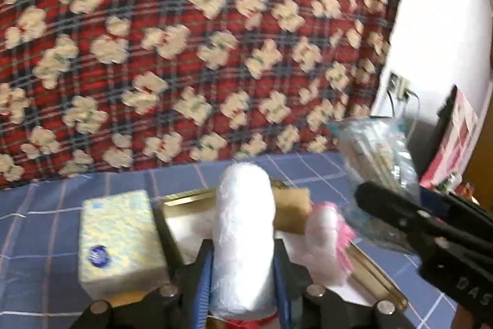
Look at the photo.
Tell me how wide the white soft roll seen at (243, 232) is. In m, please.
Around 0.028 m across.
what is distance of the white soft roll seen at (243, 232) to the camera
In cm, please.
I'd estimate 10.5 cm.
